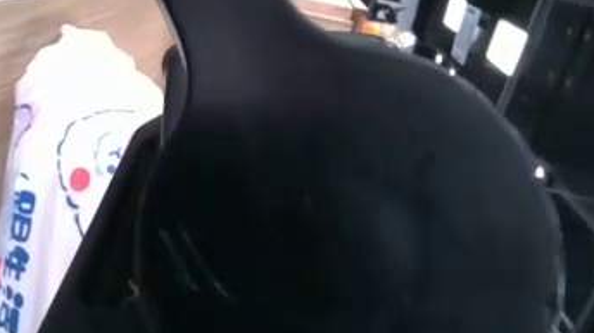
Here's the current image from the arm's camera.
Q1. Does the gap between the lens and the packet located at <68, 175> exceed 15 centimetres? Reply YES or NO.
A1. YES.

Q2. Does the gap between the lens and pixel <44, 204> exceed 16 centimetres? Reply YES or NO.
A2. YES.

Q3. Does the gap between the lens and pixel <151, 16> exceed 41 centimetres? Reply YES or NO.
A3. YES.

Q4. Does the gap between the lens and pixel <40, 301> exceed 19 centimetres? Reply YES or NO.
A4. YES.

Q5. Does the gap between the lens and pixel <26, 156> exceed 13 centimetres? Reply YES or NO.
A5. YES.

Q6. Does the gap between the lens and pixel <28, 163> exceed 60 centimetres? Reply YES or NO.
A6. NO.

